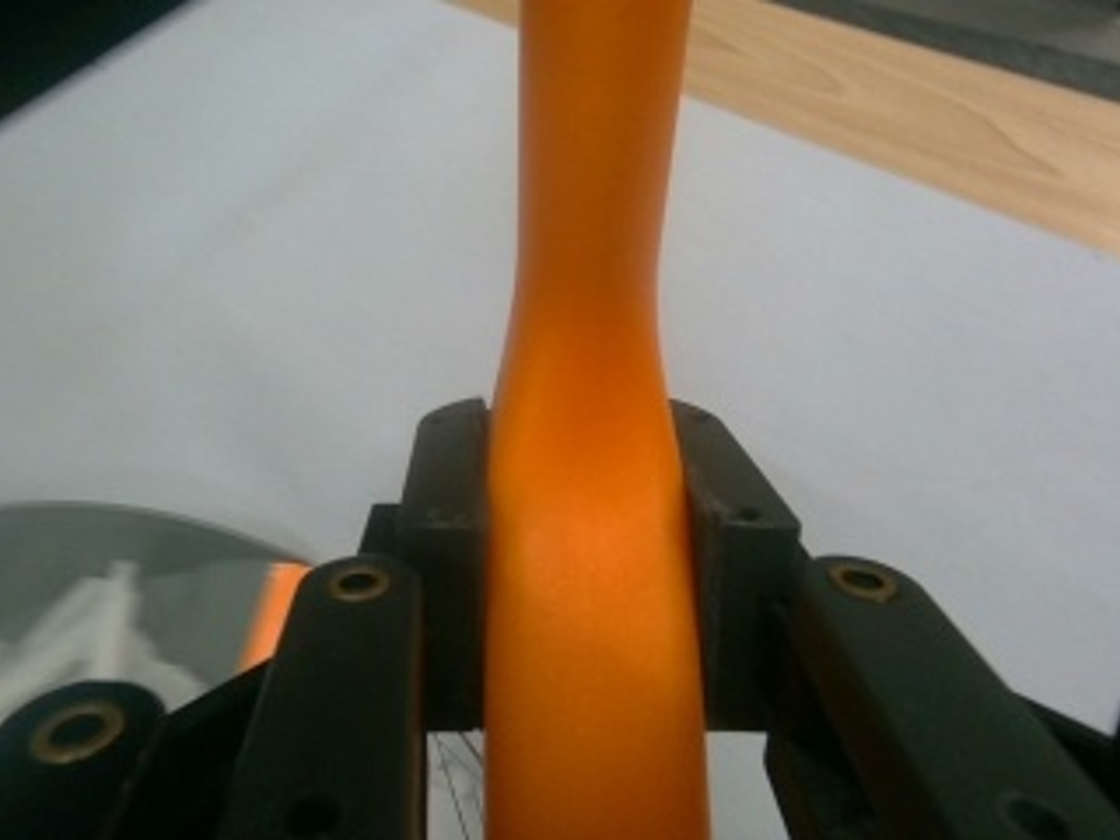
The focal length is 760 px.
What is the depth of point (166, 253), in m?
0.279
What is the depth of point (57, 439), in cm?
24.1
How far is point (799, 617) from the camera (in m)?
0.070
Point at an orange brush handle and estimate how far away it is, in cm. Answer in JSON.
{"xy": [593, 621], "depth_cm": 7.4}
